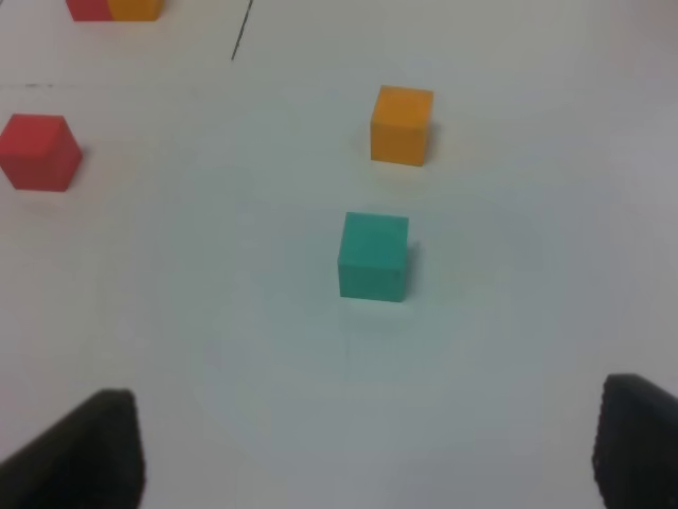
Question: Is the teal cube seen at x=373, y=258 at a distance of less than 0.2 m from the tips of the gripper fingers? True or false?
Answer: false

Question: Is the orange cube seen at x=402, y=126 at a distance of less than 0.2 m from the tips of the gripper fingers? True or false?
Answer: false

